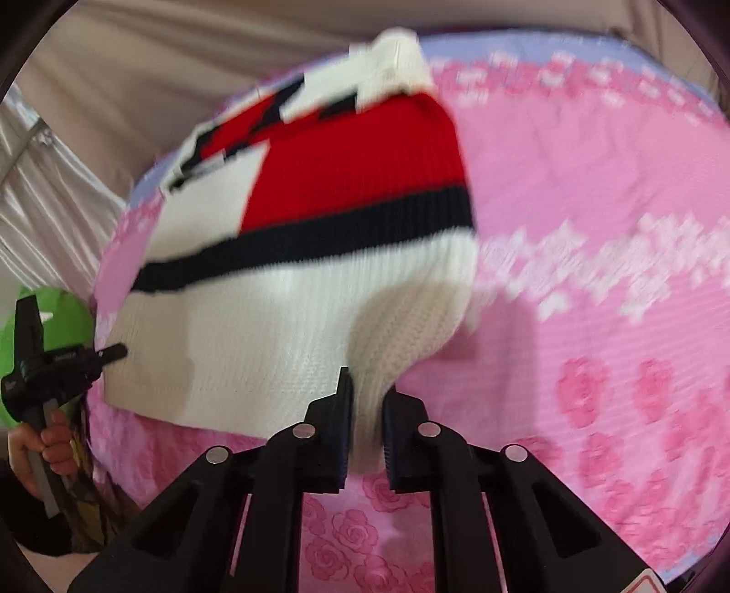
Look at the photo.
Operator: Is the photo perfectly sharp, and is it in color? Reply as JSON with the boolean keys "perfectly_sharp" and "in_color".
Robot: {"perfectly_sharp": false, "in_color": true}
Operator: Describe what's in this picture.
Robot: A black gripper holds the edge of a folded white, red and black knitted garment on a pink floral bedspread, while a hand holding another black device shows at the left.
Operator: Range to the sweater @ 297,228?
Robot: about 213mm
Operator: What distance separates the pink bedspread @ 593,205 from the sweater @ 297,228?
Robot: about 229mm
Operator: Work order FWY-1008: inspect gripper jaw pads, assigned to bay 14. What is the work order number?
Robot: FWY-1008
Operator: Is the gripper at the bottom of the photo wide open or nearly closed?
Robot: The gripper is nearly closed, with fabric pinched between its jaws.
